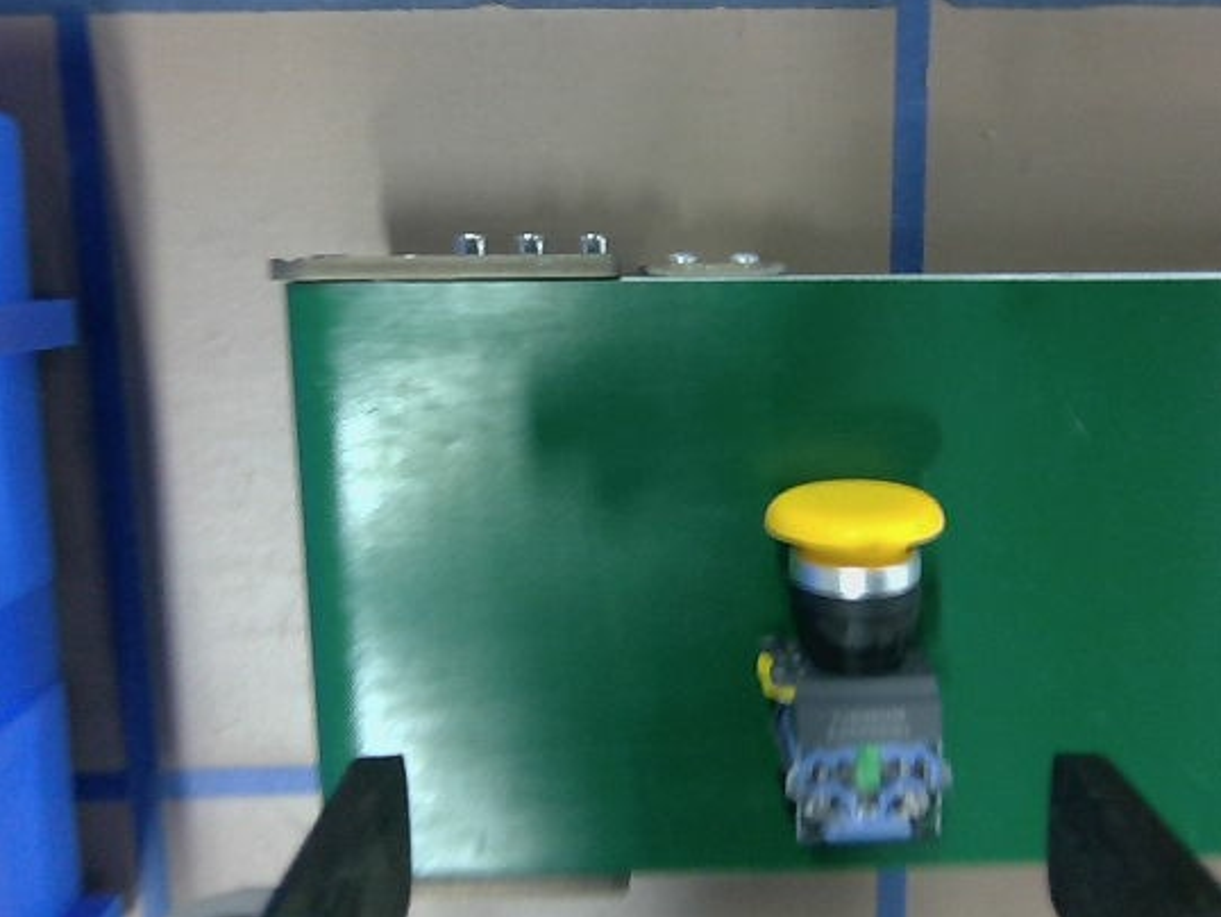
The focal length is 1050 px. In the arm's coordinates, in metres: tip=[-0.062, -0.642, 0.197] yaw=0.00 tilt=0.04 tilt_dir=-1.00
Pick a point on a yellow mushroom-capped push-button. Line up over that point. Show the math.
Yellow mushroom-capped push-button: pixel (840, 520)
Where the gripper would land: (695, 557)
Offset right in the image ≈ 0.034 m
Offset up in the image ≈ 0.013 m
Image right, in the arm's axes = (cos(yaw), sin(yaw)) = (cos(0.00), sin(0.00)) = (1.000, 0.000)
Image up, in the arm's axes = (-sin(yaw), cos(yaw)) = (0.000, 1.000)
Move = offset right * image right + offset up * image up = 0.034 * (1.000, 0.000) + 0.013 * (0.000, 1.000) = (0.034, 0.013) m
Target = tip + move = (-0.062, -0.642) + (0.034, 0.013) = (-0.028, -0.629) m
Distance to move = sqrt(0.034^2 + 0.013^2) = 0.036 m
Lined up before moving (within 0.02 m)? 0.036 >= 0.02, so no
